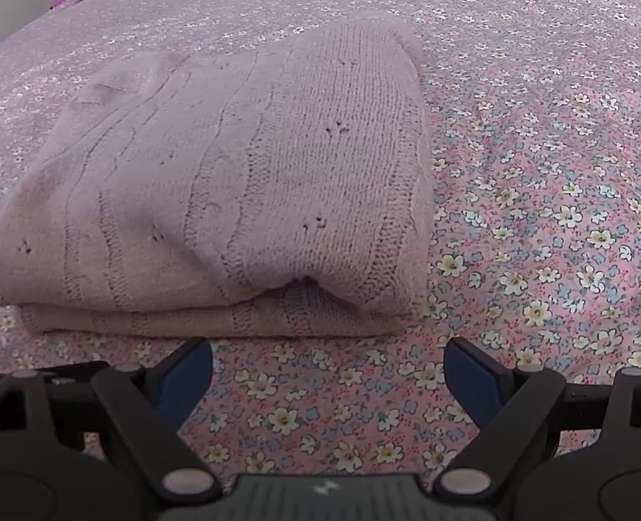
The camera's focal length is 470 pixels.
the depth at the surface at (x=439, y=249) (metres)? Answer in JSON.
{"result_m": 0.203}
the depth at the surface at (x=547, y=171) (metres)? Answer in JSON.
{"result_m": 0.215}
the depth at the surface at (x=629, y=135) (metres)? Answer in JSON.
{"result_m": 0.223}
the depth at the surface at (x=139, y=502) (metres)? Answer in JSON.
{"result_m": 0.052}
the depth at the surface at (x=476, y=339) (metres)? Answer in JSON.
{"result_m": 0.175}
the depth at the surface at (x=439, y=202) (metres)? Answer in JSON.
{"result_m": 0.218}
